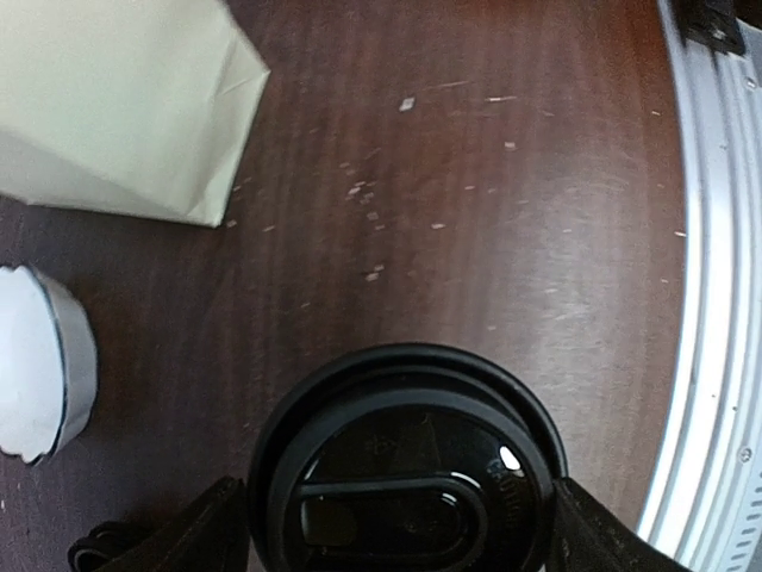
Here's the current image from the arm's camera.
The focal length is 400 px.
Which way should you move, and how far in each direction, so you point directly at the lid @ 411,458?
Right by 0.1 inches, up by 0.6 inches
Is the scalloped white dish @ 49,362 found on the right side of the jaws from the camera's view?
No
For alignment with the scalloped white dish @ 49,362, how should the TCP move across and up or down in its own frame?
Left by 8.2 inches, down by 0.9 inches
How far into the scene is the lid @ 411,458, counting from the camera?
3.5 inches
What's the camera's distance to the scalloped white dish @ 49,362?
7.1 inches
